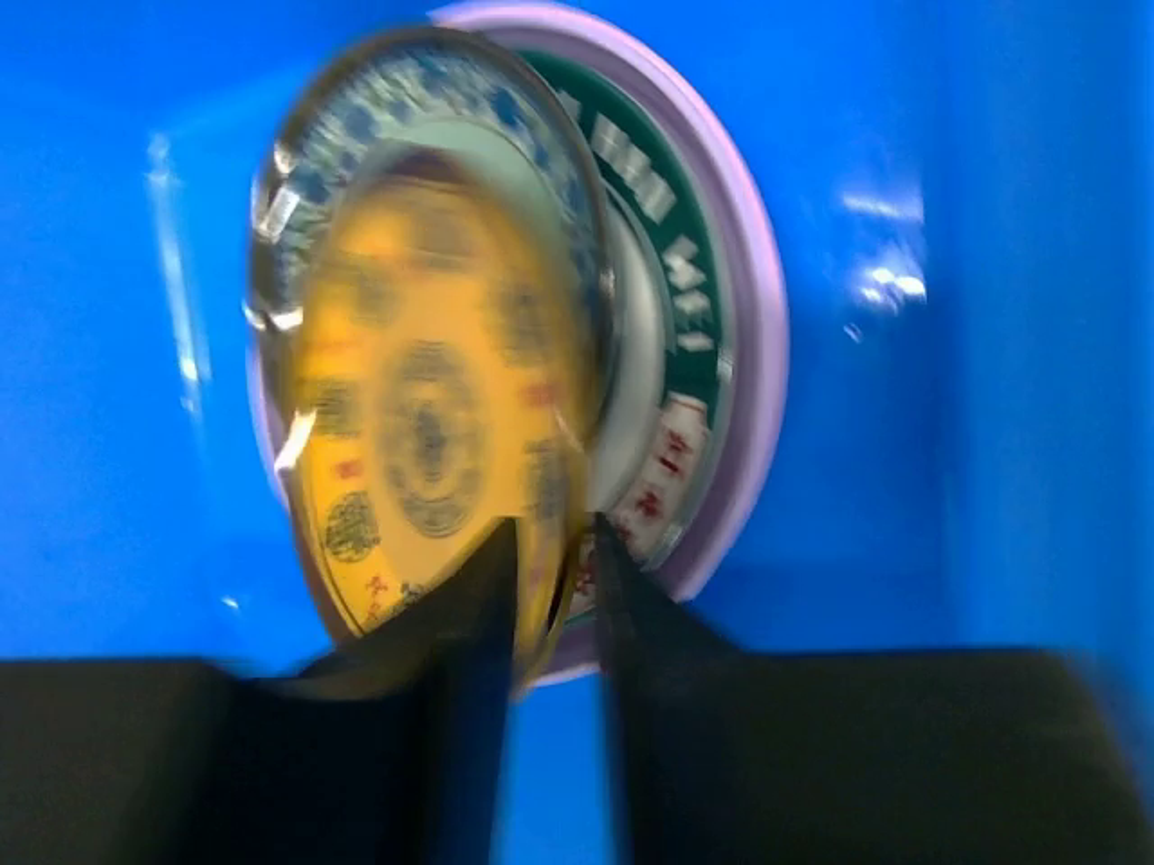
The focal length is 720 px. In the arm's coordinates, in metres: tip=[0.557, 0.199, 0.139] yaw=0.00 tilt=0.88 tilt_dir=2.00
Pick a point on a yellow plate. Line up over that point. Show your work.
Yellow plate: at (439, 391)
Going straight down, the gripper lands at: (644, 492)
Gap right in the picture ≈ -0.038 m
Gap up in the picture ≈ 0.028 m
Picture right, in the arm's axes = (cos(yaw), sin(yaw)) = (cos(0.00), sin(0.00)) = (1.000, 0.000)
Picture up, in the arm's axes = (-sin(yaw), cos(yaw)) = (0.000, 1.000)
Move = gap right · picture right + gap up · picture up = -0.038 · (1.000, 0.000) + 0.028 · (0.000, 1.000) = (-0.038, 0.028) m
Target = tip + move = (0.557, 0.199) + (-0.038, 0.028) = (0.519, 0.227) m
Length of the move = √((-0.038)² + 0.028²) = 0.047 m
Lined up before the move (within 0.02 m)? 0.047 ≥ 0.02, so no
